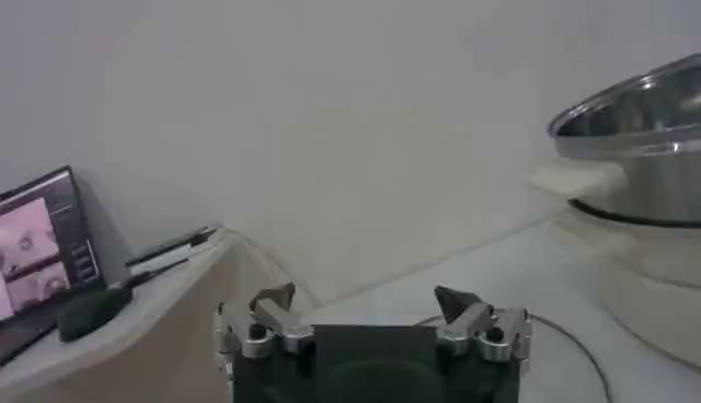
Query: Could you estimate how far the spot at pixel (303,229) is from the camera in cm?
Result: 70.7 cm
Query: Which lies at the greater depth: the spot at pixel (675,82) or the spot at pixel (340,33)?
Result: the spot at pixel (340,33)
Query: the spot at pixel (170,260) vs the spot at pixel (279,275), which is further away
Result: the spot at pixel (279,275)
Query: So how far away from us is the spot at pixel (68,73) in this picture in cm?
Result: 66.4 cm
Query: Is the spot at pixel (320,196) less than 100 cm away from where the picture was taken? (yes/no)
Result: yes
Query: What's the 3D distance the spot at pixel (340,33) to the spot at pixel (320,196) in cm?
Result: 28.8 cm
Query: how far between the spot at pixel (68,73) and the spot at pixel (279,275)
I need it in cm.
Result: 54.6 cm
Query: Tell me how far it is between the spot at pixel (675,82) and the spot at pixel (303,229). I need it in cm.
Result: 57.9 cm
